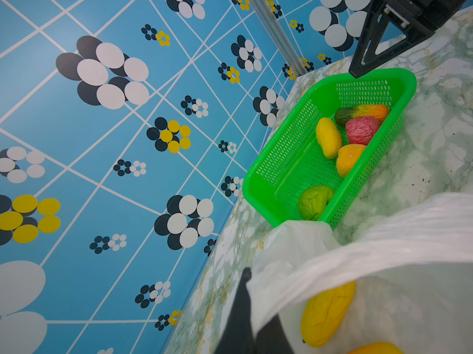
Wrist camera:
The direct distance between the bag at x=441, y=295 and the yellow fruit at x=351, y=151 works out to 230 mm.
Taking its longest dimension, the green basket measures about 369 mm.
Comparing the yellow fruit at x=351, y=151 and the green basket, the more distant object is the green basket.
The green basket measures 248 mm across.
